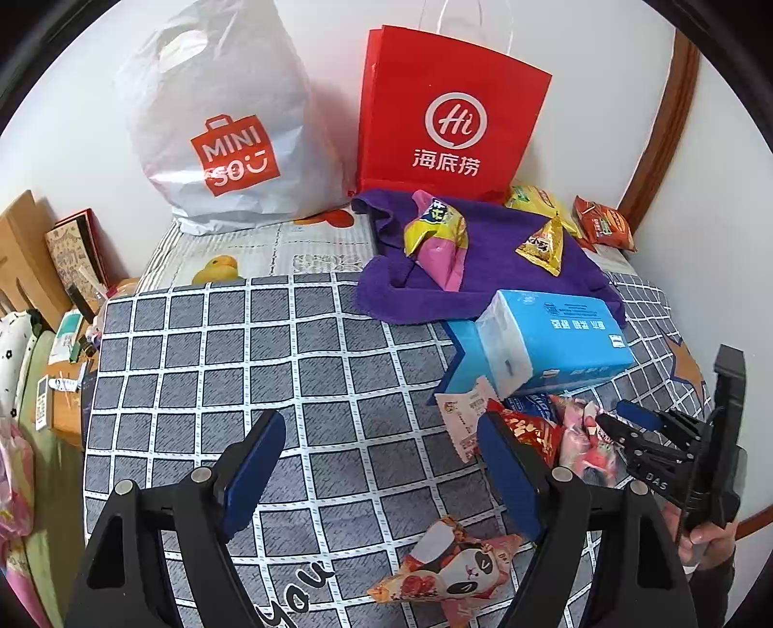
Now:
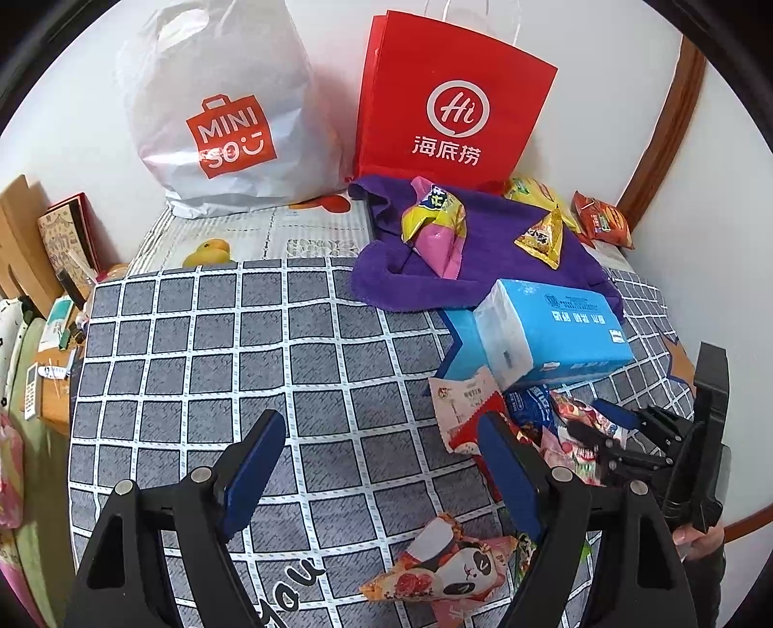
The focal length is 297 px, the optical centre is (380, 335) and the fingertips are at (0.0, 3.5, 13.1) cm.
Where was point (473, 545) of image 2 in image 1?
[474, 546]
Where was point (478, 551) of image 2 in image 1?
[480, 552]
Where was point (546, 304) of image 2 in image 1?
[545, 313]
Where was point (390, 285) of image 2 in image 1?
[394, 299]
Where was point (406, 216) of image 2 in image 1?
[408, 230]
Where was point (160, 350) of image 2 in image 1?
[172, 365]
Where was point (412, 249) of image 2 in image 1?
[415, 262]
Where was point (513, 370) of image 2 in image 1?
[514, 378]
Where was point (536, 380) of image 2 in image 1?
[537, 387]
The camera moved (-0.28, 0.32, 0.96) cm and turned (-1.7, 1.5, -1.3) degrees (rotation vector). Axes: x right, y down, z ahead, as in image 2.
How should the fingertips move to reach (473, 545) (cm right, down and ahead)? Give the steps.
Match in image 1: (474, 546)
Lens distortion: too large to triangulate
Depth by eye ≈ 12.4 cm
Right of the camera ≈ 4.9 cm
Down from the camera ≈ 11.2 cm
From the fingertips = (right, down, depth) - fingertips = (4.9, 11.2, 12.4) - (0.0, 3.5, 13.1) = (4.9, 7.7, -0.7) cm
Would closing now pinch that exact spot? no
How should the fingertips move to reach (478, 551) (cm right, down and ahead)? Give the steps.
Match in image 1: (480, 552)
Lens distortion: noticeable, but triangulation still works here
Without the rotation = (480, 552) rotated by (1.7, -1.5, 1.3) degrees = (465, 539)
Disparity in x = 465 - 478 = -13 px
Pixels from centre = 465 - 380 = 85 px
Depth = (focal length · move right - pixels from centre · move ahead) / disparity = (297 · (-0.28) - 85 · 0.96) / (-13) = (-83.16 - 81.6) / (-13) = -164.76 / (-13) = 12.7 cm
Right of the camera ≈ 5.5 cm
Down from the camera ≈ 12.1 cm
From the fingertips = (right, down, depth) - fingertips = (5.5, 12.1, 12.7) - (0.0, 3.5, 13.1) = (5.5, 8.6, -0.4) cm
Would closing now pinch that exact spot? no
